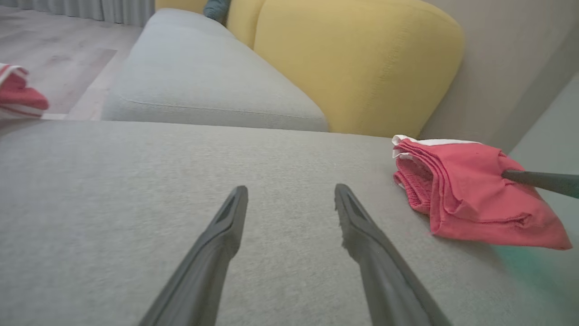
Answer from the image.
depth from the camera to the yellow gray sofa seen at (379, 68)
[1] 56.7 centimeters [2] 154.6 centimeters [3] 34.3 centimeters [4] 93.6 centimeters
[1]

